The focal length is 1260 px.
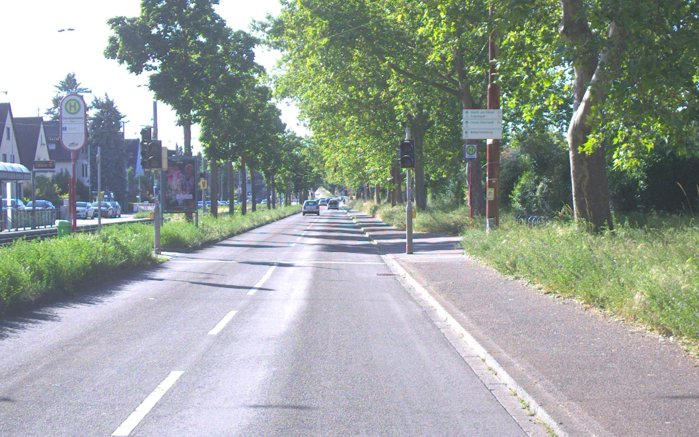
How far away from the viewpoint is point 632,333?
12.8 meters

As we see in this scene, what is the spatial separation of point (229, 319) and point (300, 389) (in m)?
5.50

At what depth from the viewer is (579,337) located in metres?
12.7

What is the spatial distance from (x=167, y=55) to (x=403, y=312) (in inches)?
1260

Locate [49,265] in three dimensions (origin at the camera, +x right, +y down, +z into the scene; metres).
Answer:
(-4.44, 0.69, 18.62)

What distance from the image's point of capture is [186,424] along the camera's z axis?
28.2ft

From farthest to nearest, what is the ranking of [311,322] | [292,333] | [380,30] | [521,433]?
[380,30], [311,322], [292,333], [521,433]

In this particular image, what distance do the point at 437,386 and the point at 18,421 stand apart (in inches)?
133

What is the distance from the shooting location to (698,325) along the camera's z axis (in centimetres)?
1075

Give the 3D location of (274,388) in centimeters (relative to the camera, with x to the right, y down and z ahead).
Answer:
(-61, 137, 1016)

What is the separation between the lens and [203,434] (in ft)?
26.8

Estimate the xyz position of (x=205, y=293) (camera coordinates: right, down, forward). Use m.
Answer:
(-2.24, 1.16, 19.56)

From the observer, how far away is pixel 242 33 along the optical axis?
4888 cm

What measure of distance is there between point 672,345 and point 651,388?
2590 millimetres

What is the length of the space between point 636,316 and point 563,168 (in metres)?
45.5

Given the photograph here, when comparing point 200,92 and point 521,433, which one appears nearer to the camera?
point 521,433

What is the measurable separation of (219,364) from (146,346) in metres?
1.59

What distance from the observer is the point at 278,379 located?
10.6 meters

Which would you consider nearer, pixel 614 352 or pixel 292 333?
pixel 614 352

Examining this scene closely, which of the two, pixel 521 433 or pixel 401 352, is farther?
pixel 401 352

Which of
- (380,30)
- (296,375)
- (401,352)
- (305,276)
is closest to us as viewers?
(296,375)

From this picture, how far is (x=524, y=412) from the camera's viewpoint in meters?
8.99

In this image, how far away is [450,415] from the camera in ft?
29.4
